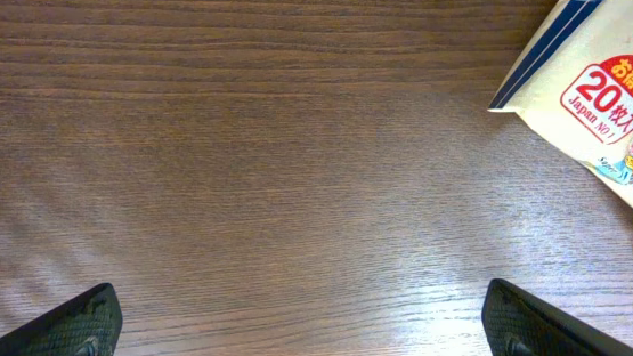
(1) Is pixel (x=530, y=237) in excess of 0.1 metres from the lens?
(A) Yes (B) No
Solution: A
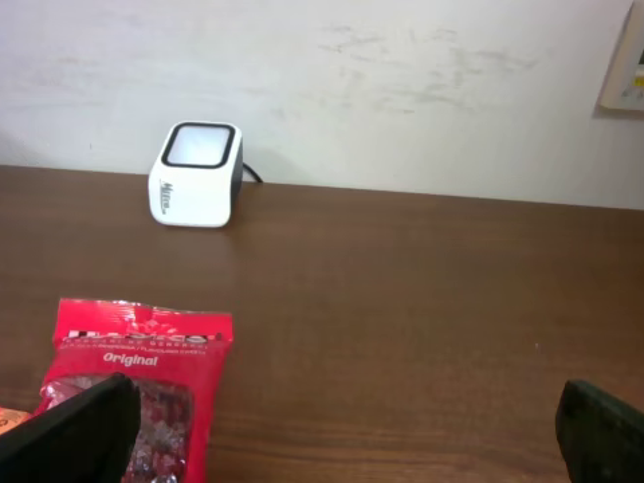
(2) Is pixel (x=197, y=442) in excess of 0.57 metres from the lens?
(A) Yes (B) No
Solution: B
